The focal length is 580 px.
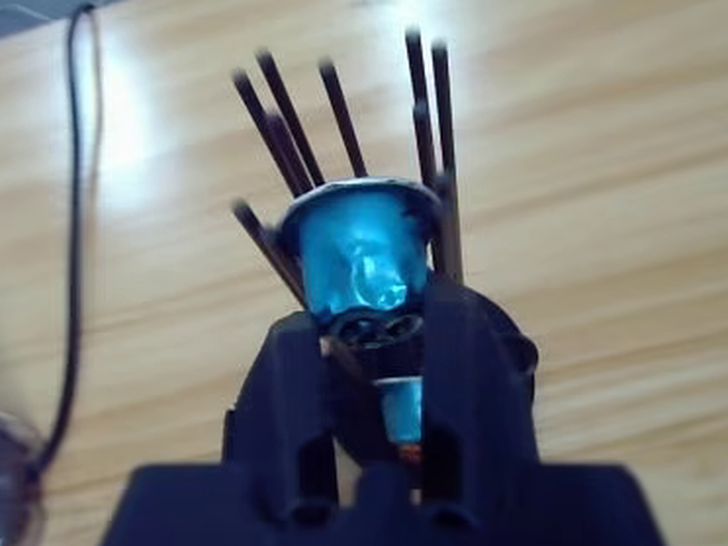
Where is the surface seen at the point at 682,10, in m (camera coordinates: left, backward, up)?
(-0.203, -0.381, 0.167)

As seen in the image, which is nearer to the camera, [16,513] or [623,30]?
[16,513]

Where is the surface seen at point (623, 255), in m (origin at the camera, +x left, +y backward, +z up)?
(-0.141, -0.315, 0.009)

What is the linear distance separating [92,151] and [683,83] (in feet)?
1.269

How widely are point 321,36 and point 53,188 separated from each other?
0.214 metres

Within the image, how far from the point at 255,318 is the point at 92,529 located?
14.2 cm

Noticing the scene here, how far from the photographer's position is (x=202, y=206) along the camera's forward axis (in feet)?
1.250

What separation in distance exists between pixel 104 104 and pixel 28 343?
0.182m

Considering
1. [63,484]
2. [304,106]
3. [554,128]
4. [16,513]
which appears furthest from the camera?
[304,106]

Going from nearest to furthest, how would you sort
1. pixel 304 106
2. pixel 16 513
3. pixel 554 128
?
1. pixel 16 513
2. pixel 554 128
3. pixel 304 106

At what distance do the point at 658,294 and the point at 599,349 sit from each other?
4.4 centimetres

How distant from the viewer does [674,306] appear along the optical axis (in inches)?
11.73

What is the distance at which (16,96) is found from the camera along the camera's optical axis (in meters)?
0.459

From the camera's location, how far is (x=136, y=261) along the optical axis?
372 mm

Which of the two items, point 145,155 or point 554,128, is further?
point 145,155

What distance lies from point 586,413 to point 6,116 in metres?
0.454

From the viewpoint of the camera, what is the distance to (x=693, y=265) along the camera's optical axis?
12.03 inches

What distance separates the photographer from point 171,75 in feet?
1.436

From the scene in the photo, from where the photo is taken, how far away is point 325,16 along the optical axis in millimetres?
437

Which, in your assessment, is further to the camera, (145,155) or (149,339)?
(145,155)

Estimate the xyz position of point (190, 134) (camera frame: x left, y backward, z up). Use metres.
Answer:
(0.117, -0.409, 0.094)

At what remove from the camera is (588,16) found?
1.288 feet

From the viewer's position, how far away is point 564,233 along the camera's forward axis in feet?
1.073
